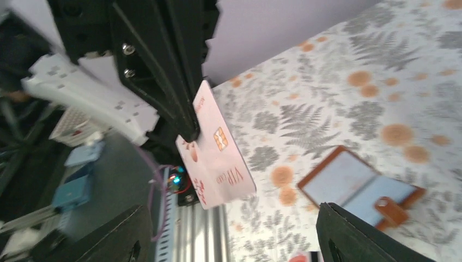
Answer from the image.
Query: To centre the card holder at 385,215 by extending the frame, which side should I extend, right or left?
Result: Right
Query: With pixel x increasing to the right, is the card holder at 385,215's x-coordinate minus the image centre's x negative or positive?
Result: Positive
